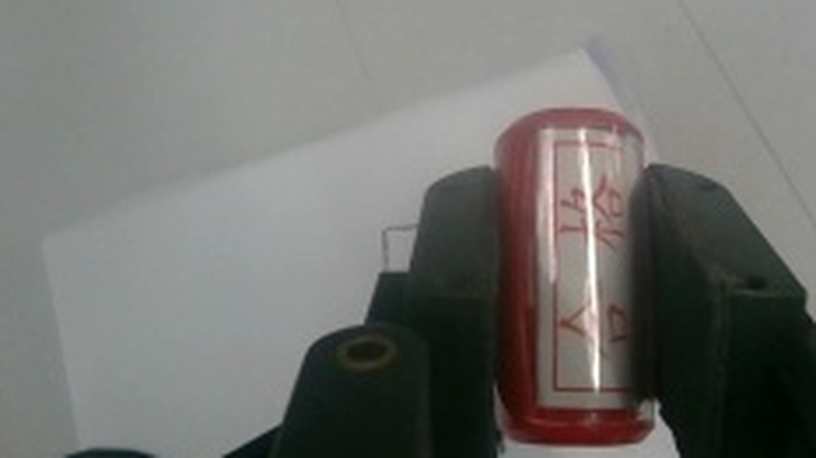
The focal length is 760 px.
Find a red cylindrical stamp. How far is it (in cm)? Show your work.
Position in the image: (569, 152)
Edges: (574, 110), (574, 442)
Span in pixels = 442 − 110 = 332 px
Physical span ≈ 4.4 cm
Distance = focal length × physical span / span in pixels = 760 × 4.4 / 332 = 10.1 cm
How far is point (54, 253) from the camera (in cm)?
18.5
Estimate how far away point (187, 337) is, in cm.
17.6
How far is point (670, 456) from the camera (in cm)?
16.6
